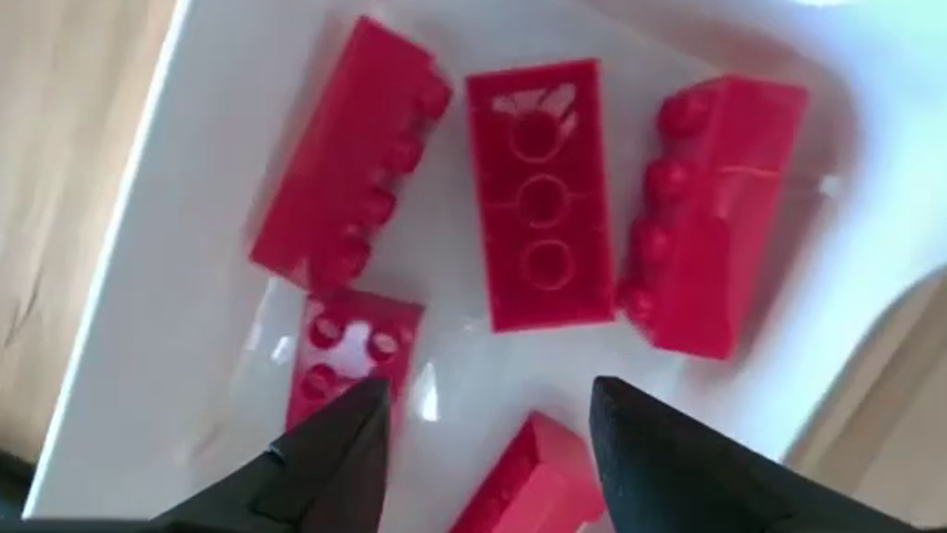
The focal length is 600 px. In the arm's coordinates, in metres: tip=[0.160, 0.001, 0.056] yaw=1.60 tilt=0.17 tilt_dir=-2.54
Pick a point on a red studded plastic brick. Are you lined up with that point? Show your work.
Red studded plastic brick: pixel (381, 105)
Where the gripper would land: (501, 342)
Error right in the picture ≈ -0.029 m
Error up in the picture ≈ 0.058 m
Picture right, in the arm's axes = (cos(yaw), sin(yaw)) = (cos(1.60), sin(1.60)) = (-0.029, 1.000)
Picture up, in the arm's axes = (-sin(yaw), cos(yaw)) = (-1.000, -0.029)
Move = error right * picture right + error up * picture up = -0.029 * (-0.029, 1.000) + 0.058 * (-1.000, -0.029) = (-0.057, -0.031) m
Goal = tip + move = (0.160, 0.001) + (-0.057, -0.031) = (0.103, -0.030) m
Length of the move = sqrt((-0.057)^2 + (-0.031)^2) = 0.065 m
Lined up (within 0.02 m)? 0.065 >= 0.02, so no
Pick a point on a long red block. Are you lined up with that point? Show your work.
Long red block: pixel (358, 334)
Where the gripper would land: (501, 342)
Error right in the picture ≈ -0.039 m
Error up in the picture ≈ 0.000 m
Picture right, in the arm's axes = (cos(yaw), sin(yaw)) = (cos(1.60), sin(1.60)) = (-0.029, 1.000)
Picture up, in the arm's axes = (-sin(yaw), cos(yaw)) = (-1.000, -0.029)
Move = error right * picture right + error up * picture up = -0.039 * (-0.029, 1.000) + 0.000 * (-1.000, -0.029) = (0.001, -0.039) m
Goal = tip + move = (0.160, 0.001) + (0.001, -0.039) = (0.161, -0.038) m
Length of the move = sqrt(0.001^2 + (-0.039)^2) = 0.039 m
Lined up (within 0.02 m)? 0.039 >= 0.02, so no
